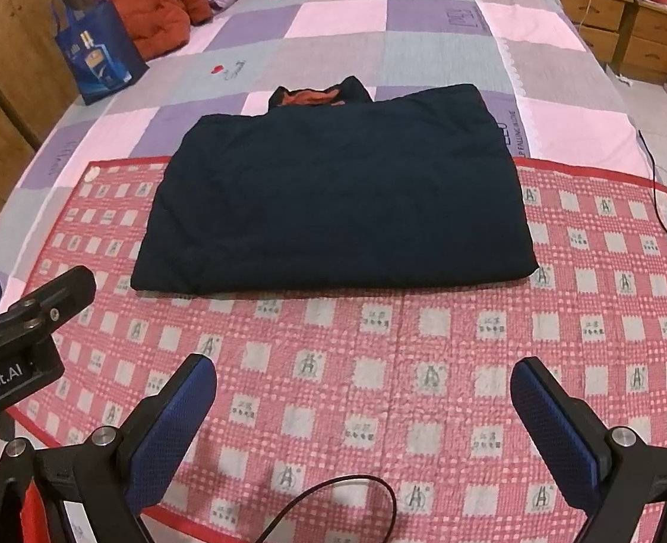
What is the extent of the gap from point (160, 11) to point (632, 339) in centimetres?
170.3

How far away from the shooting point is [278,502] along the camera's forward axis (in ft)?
1.272

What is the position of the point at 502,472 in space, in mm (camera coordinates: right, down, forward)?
(200, 251, 361)

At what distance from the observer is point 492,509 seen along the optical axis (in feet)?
1.120

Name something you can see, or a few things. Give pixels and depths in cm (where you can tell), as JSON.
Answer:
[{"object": "thin black cable", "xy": [394, 511]}, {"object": "patchwork bedspread", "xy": [347, 25], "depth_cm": 93.6}]

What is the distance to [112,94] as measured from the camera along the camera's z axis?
1031 millimetres

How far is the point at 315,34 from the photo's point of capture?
3.067ft

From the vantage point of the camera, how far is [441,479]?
37.4cm

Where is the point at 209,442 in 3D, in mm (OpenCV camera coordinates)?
(-173, 232, 437)

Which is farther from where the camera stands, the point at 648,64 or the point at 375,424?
the point at 648,64

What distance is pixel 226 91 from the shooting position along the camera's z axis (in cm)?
85.7

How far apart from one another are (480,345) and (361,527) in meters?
0.281

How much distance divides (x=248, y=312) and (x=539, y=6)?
54.68 inches

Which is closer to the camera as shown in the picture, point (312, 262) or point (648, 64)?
point (312, 262)

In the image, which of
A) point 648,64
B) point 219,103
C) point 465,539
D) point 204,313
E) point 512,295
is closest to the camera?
point 465,539

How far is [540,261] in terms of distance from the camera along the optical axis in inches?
19.60

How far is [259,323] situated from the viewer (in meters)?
0.510

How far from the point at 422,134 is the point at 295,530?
618mm
